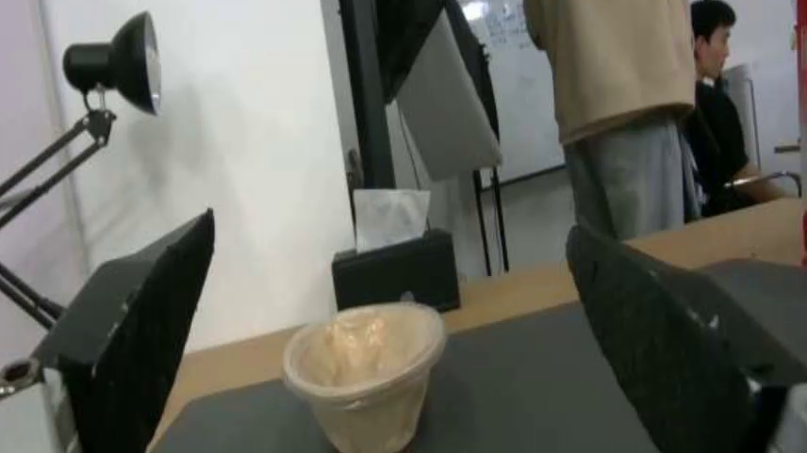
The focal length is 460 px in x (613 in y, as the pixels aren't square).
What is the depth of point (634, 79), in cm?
120.1
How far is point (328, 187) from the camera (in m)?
0.938
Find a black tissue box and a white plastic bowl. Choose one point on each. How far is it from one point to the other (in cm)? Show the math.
Black tissue box: at (416, 269), depth ~ 72.8 cm
White plastic bowl: at (346, 368), depth ~ 48.8 cm
Gap across the image ~ 12.5 cm
Depth gap = 72.8 - 48.8 = 24.0 cm
Distance = sqrt(gap across the image**2 + depth gap**2) = sqrt(12.5**2 + 24.0**2) = 27.1 cm
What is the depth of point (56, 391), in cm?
7.7
